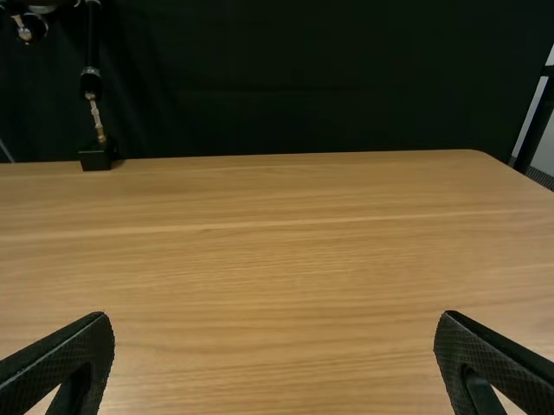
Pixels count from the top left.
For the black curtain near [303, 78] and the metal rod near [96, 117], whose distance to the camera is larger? The black curtain.
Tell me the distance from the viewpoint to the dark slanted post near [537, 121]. Approx. 749mm.
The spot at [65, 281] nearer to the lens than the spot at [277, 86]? Yes.
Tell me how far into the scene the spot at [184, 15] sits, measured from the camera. Approx. 583mm.
